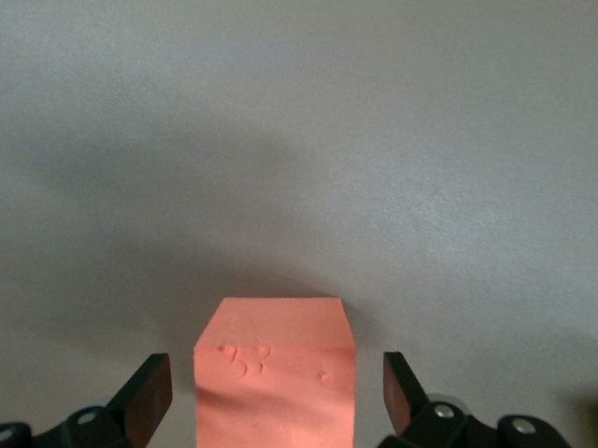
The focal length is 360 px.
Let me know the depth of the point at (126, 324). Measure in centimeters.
19.2 cm
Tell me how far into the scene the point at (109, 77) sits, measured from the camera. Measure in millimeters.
175 mm
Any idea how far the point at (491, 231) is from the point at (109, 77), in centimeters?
20.8 cm
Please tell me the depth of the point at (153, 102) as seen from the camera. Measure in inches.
7.0 in
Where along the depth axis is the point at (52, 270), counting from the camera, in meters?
0.187 m
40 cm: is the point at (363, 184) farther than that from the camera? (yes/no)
No
